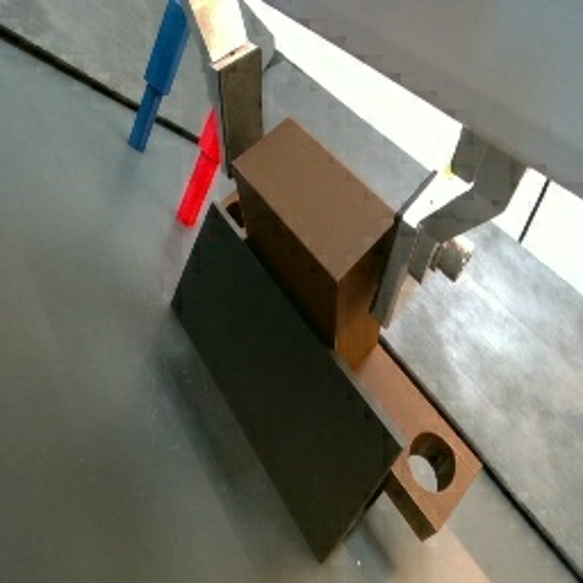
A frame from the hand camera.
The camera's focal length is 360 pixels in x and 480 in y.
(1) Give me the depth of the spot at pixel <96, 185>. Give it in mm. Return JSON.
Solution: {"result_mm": 231}
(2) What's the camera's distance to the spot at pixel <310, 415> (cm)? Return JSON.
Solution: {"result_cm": 14.0}
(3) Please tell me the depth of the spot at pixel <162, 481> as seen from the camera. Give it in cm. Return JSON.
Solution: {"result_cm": 11.8}
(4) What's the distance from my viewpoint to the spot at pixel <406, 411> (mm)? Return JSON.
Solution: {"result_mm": 164}
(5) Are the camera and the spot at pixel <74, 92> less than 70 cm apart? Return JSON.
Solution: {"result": true}
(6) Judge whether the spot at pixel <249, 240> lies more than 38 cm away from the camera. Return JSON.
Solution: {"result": false}
